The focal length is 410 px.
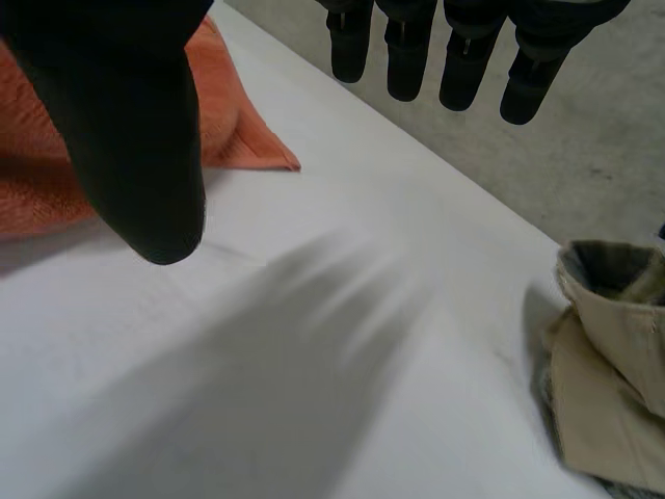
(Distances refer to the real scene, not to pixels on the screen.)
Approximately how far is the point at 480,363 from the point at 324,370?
0.12 m

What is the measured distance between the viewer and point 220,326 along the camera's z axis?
0.634ft

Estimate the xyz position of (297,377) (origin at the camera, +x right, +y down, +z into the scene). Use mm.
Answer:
(-15, 62, 193)

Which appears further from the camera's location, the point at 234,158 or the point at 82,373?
the point at 234,158

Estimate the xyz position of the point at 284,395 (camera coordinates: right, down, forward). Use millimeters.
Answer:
(-20, 66, 182)

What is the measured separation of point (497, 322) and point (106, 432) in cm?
27.7

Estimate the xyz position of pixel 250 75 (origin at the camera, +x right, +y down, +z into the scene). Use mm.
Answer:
(-94, -207, 494)

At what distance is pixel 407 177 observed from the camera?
19.18 inches

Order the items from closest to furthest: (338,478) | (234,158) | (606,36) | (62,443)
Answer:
(62,443) < (338,478) < (234,158) < (606,36)

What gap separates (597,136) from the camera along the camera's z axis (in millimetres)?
543

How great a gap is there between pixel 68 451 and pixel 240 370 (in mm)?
69

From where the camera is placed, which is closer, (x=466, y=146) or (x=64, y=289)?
(x=64, y=289)

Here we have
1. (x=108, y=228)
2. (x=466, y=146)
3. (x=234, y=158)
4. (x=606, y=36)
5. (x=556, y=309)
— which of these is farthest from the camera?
(x=466, y=146)

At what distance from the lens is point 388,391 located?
212mm

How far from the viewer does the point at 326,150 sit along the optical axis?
425 mm

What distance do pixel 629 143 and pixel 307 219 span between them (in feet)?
1.58

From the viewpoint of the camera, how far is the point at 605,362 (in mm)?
237

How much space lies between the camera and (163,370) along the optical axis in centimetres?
16.4

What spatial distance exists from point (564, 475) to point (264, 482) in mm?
178

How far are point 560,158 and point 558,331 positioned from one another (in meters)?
0.37

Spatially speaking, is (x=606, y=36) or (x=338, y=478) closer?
(x=338, y=478)

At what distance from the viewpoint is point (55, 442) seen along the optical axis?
0.13 m

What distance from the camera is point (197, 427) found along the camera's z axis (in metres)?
0.15
